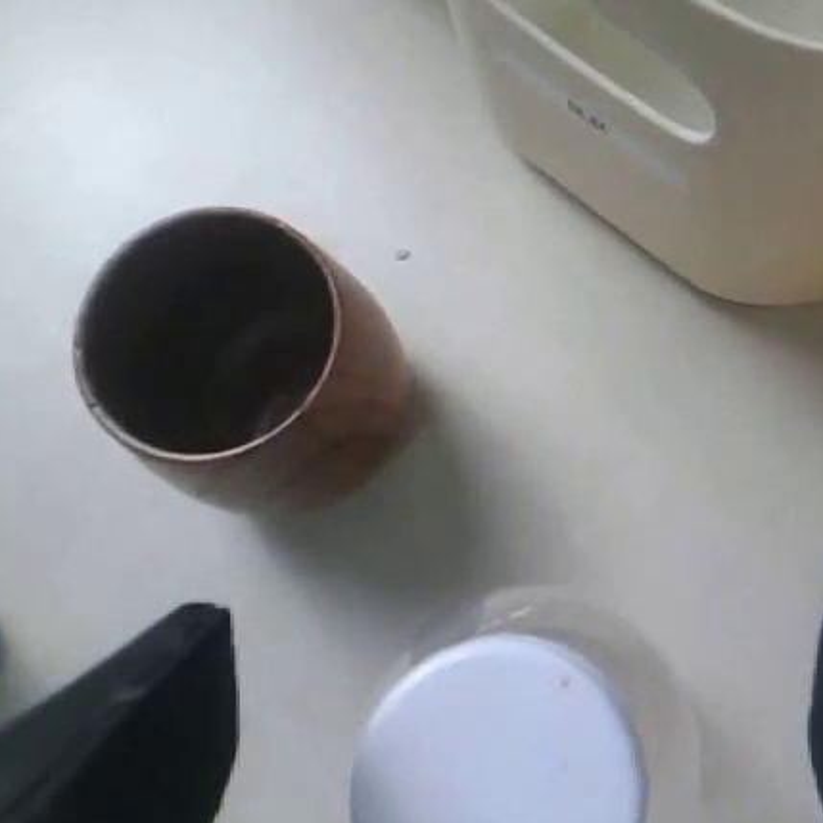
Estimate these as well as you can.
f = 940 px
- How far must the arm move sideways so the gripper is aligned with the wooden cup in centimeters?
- 9 centimetres to the left
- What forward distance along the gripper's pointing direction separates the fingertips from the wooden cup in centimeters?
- 17 centimetres
